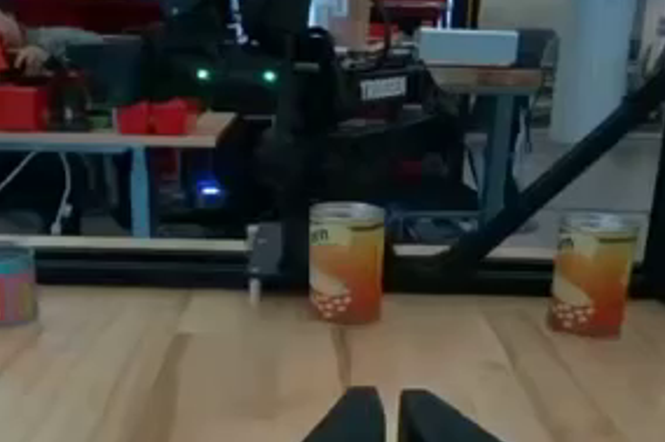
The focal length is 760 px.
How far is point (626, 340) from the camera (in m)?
0.67
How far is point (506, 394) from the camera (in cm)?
56.2
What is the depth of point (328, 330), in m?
0.67
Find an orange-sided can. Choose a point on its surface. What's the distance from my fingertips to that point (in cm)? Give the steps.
Where the fingertips would meet: pixel (403, 432), depth ≈ 11.0 cm
Orange-sided can: pixel (345, 242), depth ≈ 64.9 cm
Ahead = object depth − fingertip depth = 64.9 − 11.0 = 53.9 cm
Right of the fingertips ≈ 0.0 cm
Down from the fingertips ≈ -6.8 cm
Straight-line distance = √(ahead² + right² + down²) = √(53.9² + 0.0² + (-6.8)²) = 54.3 cm
